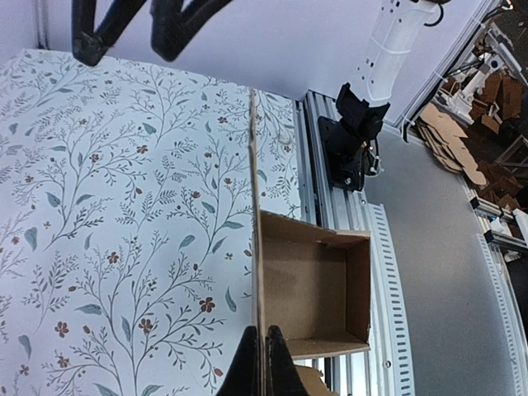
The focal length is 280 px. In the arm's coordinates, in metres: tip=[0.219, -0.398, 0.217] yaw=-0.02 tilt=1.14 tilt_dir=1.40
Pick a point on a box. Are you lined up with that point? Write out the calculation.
Box: pixel (316, 274)
Spot straight below the gripper: (198, 367)
Error right in the picture ≈ 0.093 m
Error up in the picture ≈ 0.086 m
Picture right, in the arm's axes = (cos(yaw), sin(yaw)) = (cos(-0.02), sin(-0.02)) = (1.000, -0.020)
Picture up, in the arm's axes = (-sin(yaw), cos(yaw)) = (0.020, 1.000)
Move = error right × picture right + error up × picture up = 0.093 × (1.000, -0.020) + 0.086 × (0.020, 1.000) = (0.095, 0.084) m
New position = tip + move = (0.219, -0.398) + (0.095, 0.084) = (0.314, -0.314) m
Distance to move = √(0.095² + 0.084²) = 0.127 m
Lined up (within 0.02 m)? 0.127 ≥ 0.02, so no
